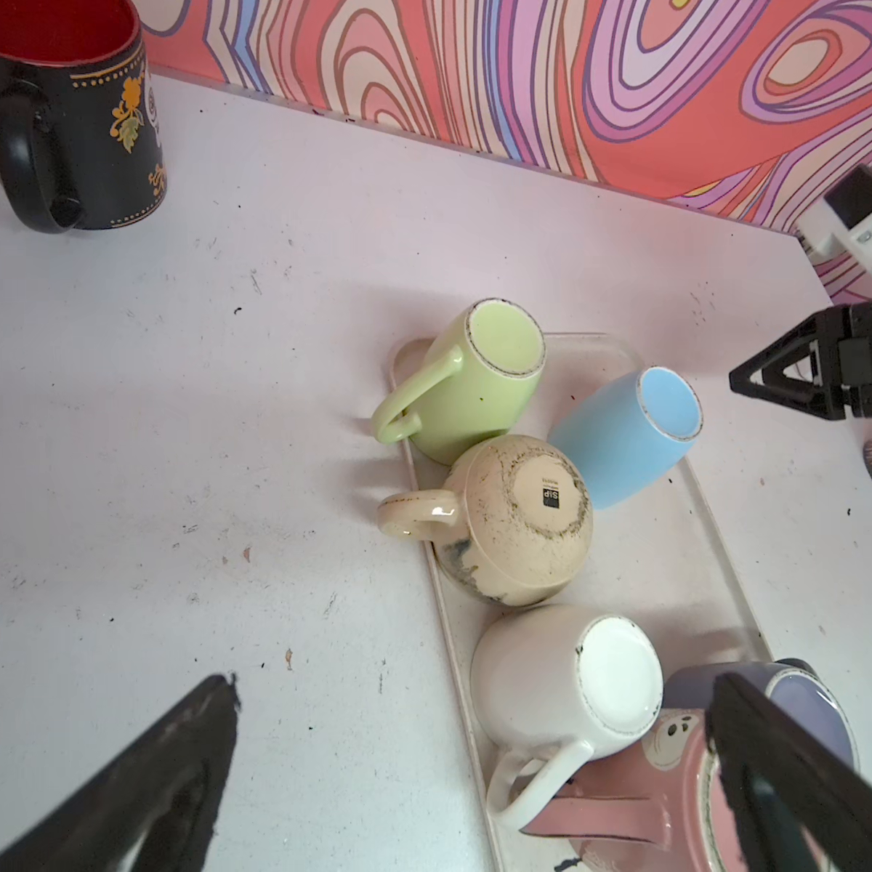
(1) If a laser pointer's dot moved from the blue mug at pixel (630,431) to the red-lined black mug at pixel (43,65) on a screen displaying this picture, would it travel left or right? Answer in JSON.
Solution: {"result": "left"}
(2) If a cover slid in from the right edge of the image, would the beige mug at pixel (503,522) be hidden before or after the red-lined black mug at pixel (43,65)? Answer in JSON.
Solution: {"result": "before"}
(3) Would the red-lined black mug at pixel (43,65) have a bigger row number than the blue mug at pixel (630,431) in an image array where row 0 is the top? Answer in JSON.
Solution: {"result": "no"}
